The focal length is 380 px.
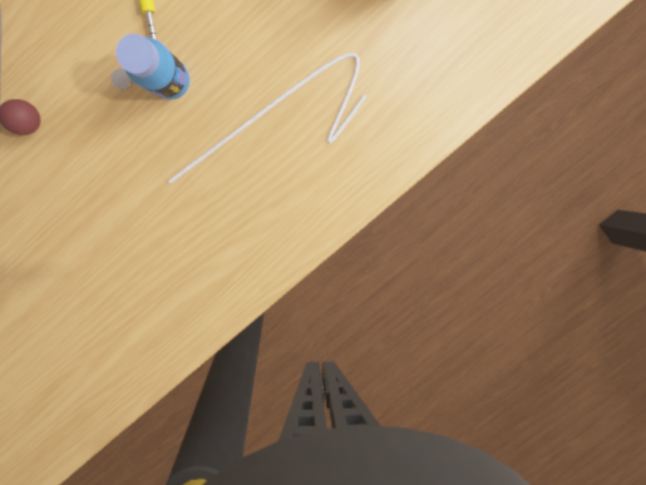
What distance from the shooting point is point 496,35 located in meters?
0.408

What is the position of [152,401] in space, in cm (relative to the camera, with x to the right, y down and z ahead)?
(-20.8, 19.3, 45.5)

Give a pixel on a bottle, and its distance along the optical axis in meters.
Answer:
(153, 67), 0.303 meters

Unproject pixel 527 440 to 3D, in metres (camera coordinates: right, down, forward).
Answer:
(0.821, 0.801, 1.627)

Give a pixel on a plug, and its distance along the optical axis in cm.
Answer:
(147, 10), 36.0 cm

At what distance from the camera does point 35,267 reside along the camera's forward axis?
409 millimetres

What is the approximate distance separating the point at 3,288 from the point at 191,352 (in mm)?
224

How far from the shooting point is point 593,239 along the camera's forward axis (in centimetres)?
147.5

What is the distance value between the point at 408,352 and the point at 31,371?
4.219 ft

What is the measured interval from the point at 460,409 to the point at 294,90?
5.057 ft

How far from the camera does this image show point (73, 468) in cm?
46.3

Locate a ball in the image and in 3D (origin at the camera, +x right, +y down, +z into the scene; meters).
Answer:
(19, 117), at (-0.295, -0.122, 0.347)

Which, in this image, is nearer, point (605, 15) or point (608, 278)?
point (605, 15)

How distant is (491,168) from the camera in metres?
1.384

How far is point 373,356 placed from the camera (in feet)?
4.885

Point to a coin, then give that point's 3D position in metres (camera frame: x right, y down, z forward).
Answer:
[121, 79], at (-0.210, -0.169, 0.377)

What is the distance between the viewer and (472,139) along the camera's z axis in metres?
1.356

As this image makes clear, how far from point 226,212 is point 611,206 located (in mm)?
1549

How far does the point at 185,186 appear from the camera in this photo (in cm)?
40.7
